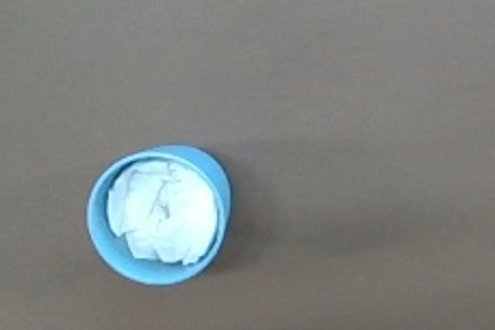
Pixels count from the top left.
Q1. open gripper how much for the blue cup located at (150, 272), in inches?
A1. ~3.3 in

